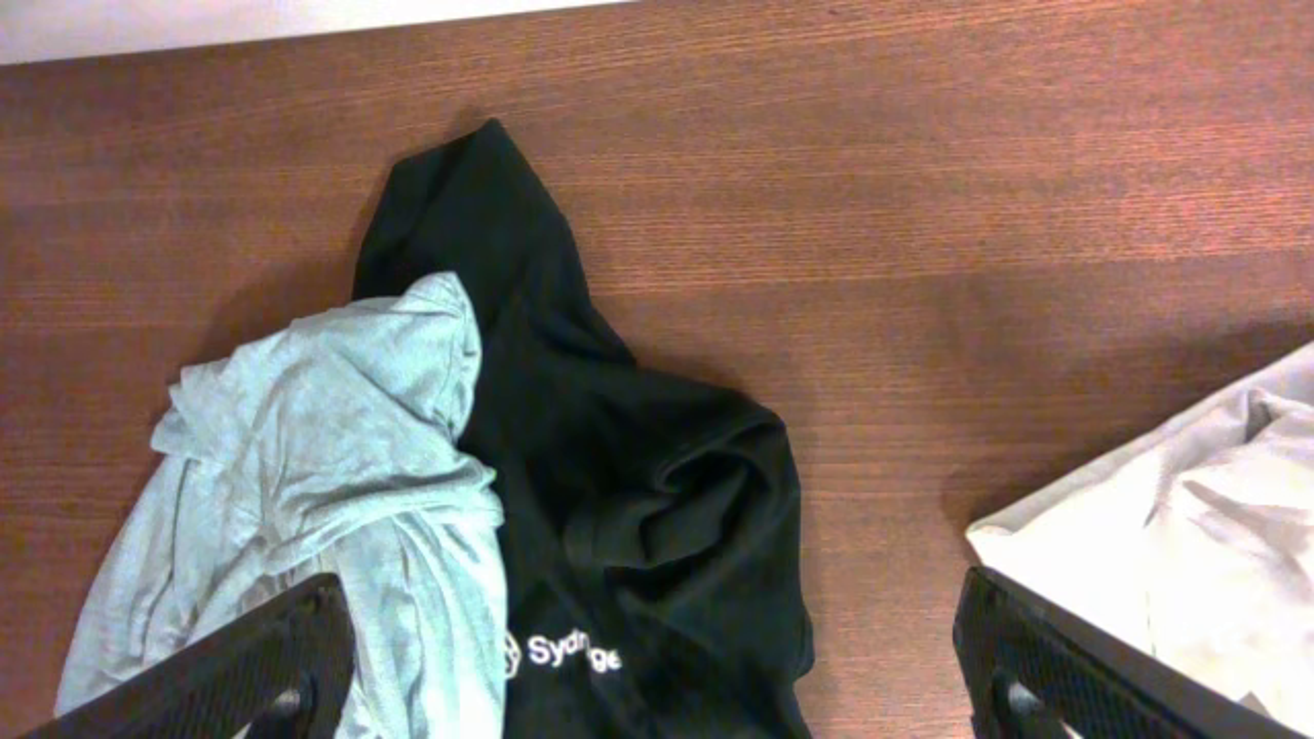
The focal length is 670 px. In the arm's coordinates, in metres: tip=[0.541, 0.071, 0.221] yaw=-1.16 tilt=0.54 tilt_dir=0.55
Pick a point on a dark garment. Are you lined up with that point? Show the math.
Dark garment: at (660, 643)
Where the gripper would land: (692, 485)
Error right in the image ≈ -0.014 m
Error up in the image ≈ -0.070 m
Image right, in the arm's axes = (cos(yaw), sin(yaw)) = (cos(-1.16), sin(-1.16)) = (0.399, -0.917)
Image up, in the arm's axes = (-sin(yaw), cos(yaw)) = (0.917, 0.399)
Move = error right · image right + error up · image up = -0.014 · (0.399, -0.917) + (-0.070) · (0.917, 0.399) = (-0.070, -0.015) m
Target = tip + move = (0.541, 0.071) + (-0.070, -0.015) = (0.471, 0.056) m
Distance to move = √((-0.070)² + (-0.015)²) = 0.072 m
Lined up (within 0.02 m)? 0.072 ≥ 0.02, so no
